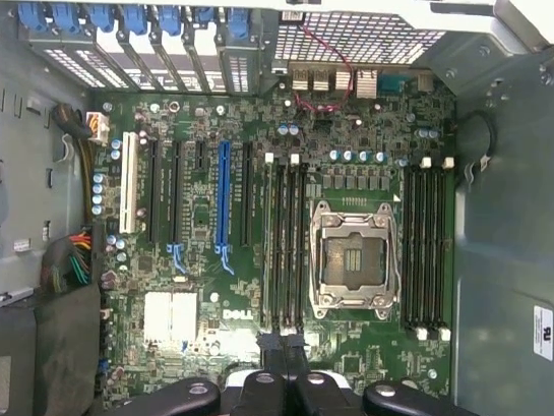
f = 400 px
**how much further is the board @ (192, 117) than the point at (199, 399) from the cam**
~267 mm

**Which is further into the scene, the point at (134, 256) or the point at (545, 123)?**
The point at (134, 256)

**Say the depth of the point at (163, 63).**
~280 mm

